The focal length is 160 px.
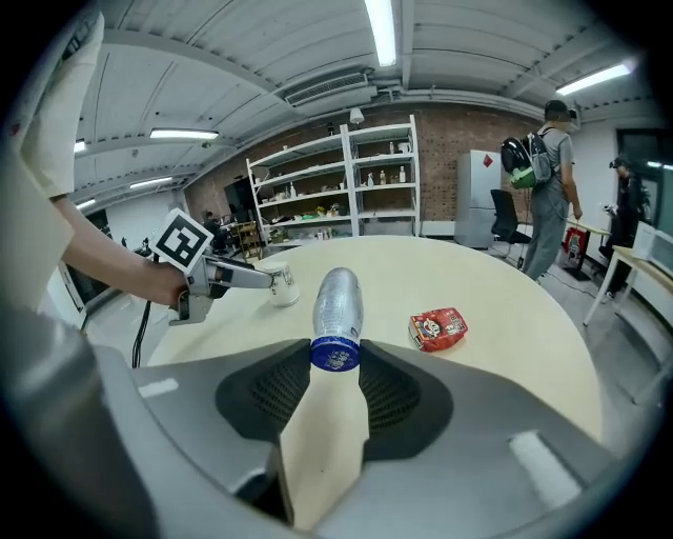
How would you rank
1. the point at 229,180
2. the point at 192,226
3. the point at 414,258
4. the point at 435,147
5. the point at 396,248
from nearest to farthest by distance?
the point at 192,226 → the point at 414,258 → the point at 396,248 → the point at 435,147 → the point at 229,180

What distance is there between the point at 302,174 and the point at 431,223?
2476 millimetres

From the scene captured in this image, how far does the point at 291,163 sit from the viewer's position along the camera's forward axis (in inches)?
115.36

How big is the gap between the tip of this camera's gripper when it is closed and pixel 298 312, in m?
0.247

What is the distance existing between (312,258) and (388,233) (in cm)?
262.2

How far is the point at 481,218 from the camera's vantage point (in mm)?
1857

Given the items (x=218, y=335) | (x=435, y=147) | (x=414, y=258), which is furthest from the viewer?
(x=435, y=147)

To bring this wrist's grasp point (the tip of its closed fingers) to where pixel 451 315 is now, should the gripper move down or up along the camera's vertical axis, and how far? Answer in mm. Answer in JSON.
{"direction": "down", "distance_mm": 32}

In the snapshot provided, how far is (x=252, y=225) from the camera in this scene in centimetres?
269.2

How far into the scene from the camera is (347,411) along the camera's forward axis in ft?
0.499

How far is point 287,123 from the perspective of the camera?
99.44 inches

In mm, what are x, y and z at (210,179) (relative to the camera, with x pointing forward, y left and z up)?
(3821, 3878, 2557)

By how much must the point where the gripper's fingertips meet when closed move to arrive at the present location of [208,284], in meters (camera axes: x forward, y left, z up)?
(0.092, 0.183, 0.020)

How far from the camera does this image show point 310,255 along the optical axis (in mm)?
639

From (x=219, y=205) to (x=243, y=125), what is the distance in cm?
260.6

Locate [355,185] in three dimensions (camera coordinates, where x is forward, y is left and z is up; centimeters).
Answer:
(241.7, -30.3, 123.7)

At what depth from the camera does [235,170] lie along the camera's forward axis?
343.4 cm

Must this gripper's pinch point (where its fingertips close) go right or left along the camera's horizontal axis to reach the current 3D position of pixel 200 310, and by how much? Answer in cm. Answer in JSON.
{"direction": "left", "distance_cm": 21.0}

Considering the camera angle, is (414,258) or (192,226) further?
(414,258)

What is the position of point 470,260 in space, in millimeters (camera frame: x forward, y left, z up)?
(416, -418, 7)

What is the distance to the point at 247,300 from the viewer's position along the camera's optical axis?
0.394m

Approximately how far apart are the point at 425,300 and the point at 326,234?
2.671 meters

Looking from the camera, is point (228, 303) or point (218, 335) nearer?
point (218, 335)

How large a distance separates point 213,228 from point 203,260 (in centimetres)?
438.2

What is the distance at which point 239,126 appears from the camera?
2.422 meters

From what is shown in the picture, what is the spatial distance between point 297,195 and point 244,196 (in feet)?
4.488
